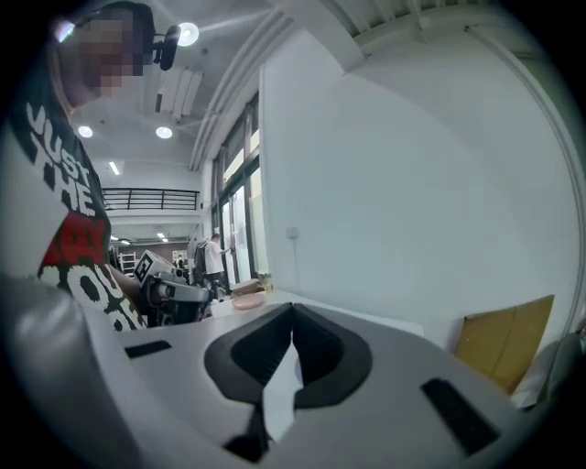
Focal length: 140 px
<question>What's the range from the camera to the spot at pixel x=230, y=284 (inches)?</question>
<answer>128.1 in</answer>
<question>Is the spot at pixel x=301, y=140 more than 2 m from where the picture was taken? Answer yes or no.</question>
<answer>No</answer>
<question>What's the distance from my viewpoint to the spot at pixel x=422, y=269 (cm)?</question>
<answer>49.1 cm</answer>
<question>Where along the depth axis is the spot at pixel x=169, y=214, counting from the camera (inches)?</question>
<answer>153.4 in</answer>
